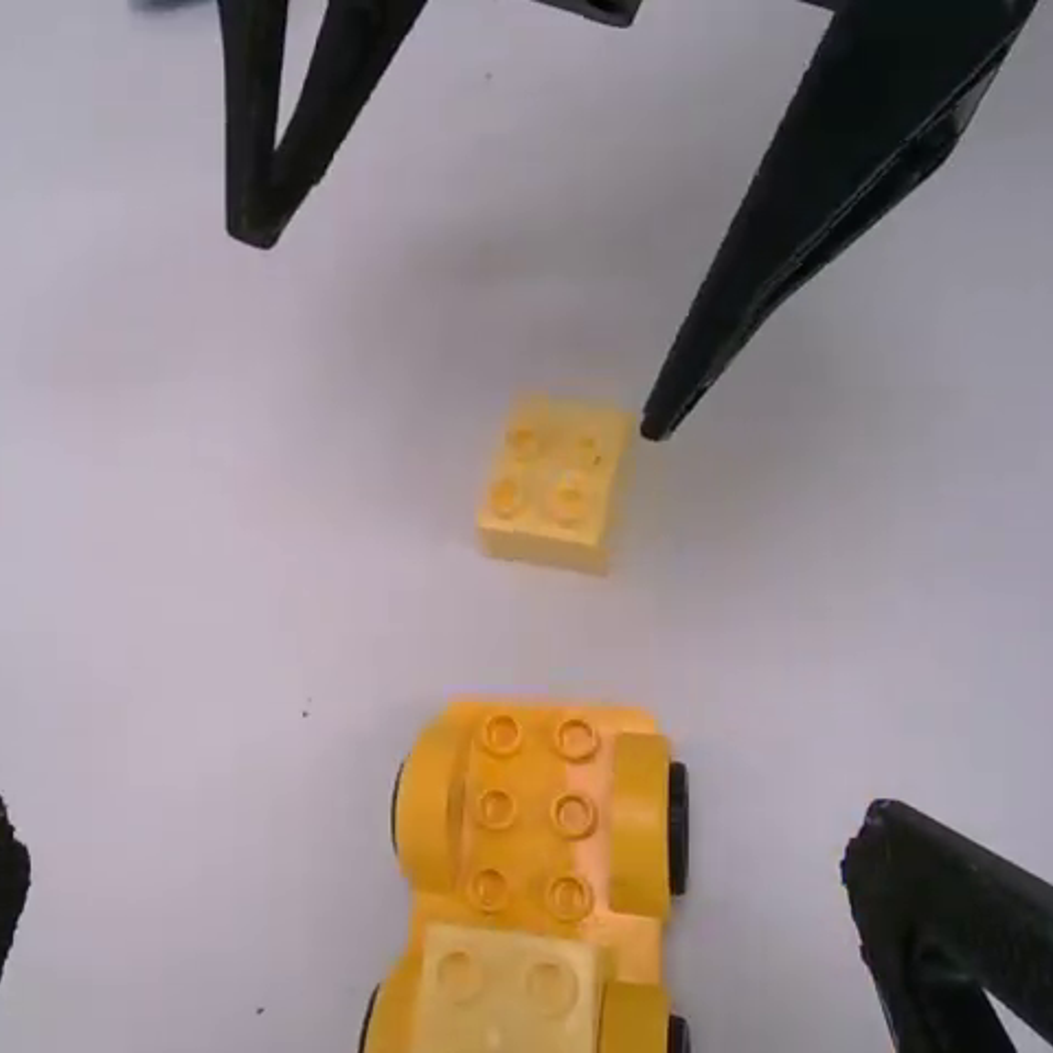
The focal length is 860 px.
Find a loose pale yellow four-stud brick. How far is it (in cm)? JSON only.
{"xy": [551, 501], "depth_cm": 21.0}
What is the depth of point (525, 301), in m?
0.269
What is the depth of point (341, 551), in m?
0.248
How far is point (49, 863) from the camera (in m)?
0.231
